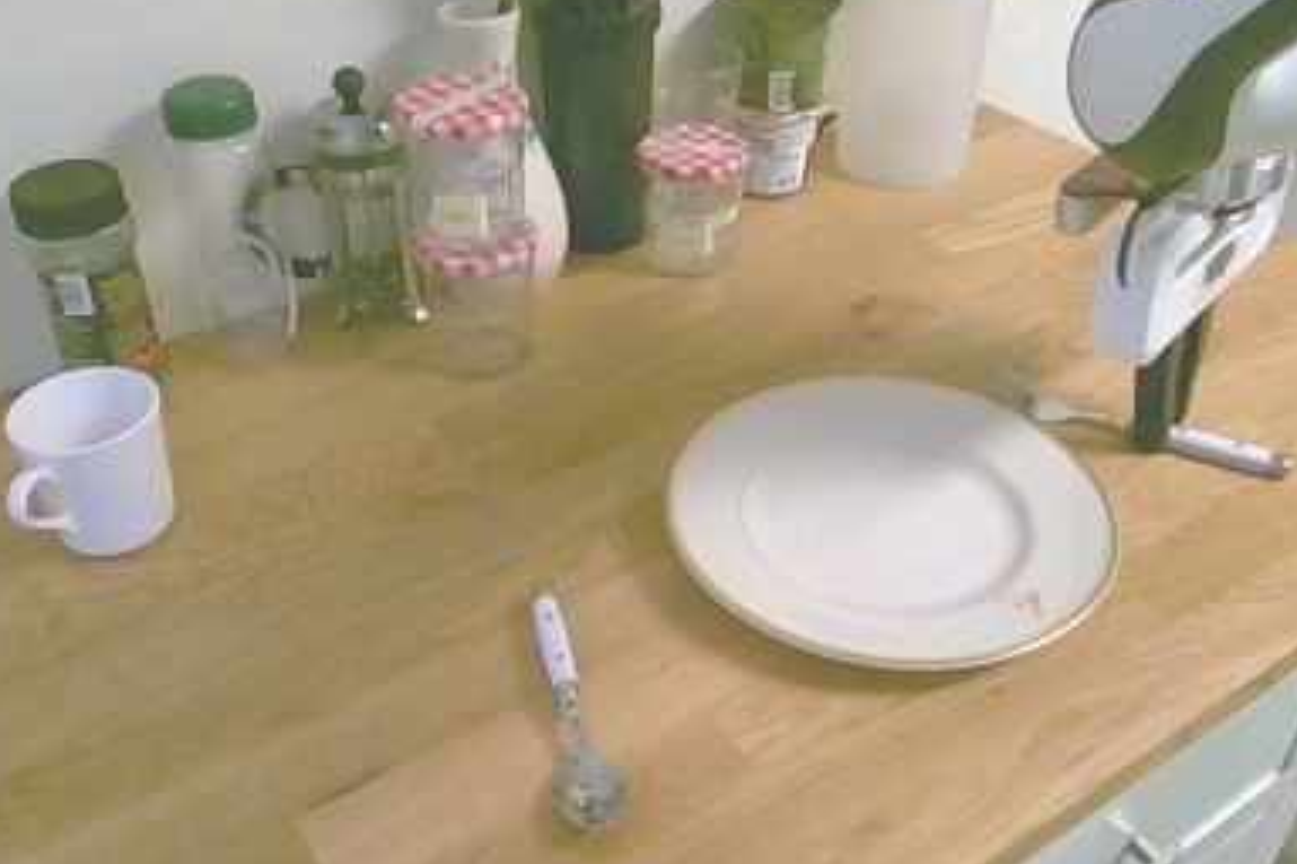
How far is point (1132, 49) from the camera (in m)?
0.597
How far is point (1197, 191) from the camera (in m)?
0.729
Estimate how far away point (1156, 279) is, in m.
0.713
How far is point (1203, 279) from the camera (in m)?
0.769
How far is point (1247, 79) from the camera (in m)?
0.571
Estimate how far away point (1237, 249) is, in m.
0.799
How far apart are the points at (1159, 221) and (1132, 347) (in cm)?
6.8
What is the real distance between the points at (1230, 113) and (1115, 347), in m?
0.175
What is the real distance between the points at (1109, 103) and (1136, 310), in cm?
14.7
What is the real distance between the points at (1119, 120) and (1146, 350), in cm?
16.6
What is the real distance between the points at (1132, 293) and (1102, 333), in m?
0.030
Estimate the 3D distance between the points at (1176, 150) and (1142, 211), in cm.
10.6
